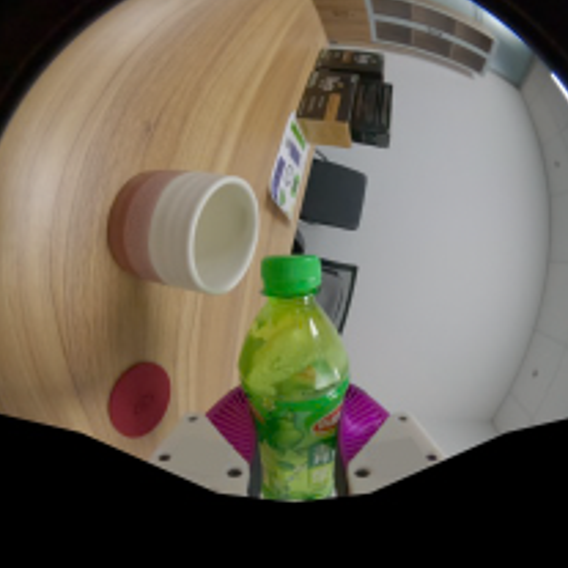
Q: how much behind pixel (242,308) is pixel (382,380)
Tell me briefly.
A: About 1.19 meters.
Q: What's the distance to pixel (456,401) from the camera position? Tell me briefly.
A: Approximately 1.35 meters.
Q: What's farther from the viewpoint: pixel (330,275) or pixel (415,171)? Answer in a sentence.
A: The farther one is pixel (415,171).
